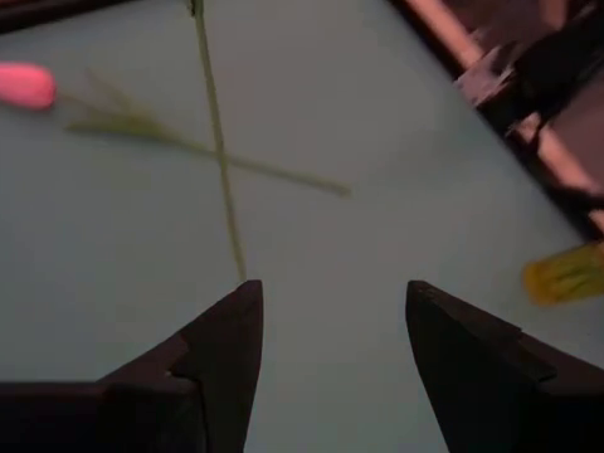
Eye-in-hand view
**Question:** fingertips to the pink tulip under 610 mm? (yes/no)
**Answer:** Yes.

